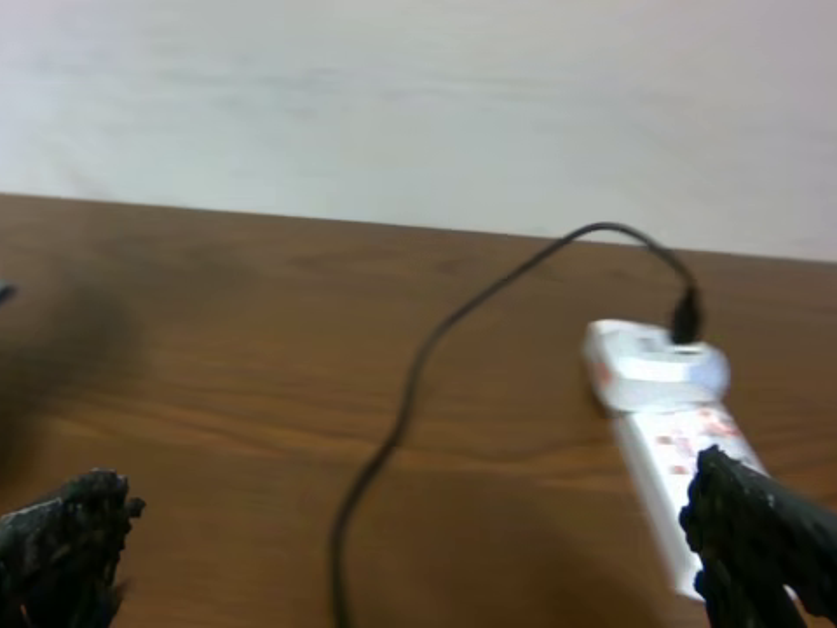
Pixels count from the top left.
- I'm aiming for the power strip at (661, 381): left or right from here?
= right
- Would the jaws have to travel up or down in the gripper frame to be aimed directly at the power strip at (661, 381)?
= down
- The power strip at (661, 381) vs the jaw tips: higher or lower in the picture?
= higher
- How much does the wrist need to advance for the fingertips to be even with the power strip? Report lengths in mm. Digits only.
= 217
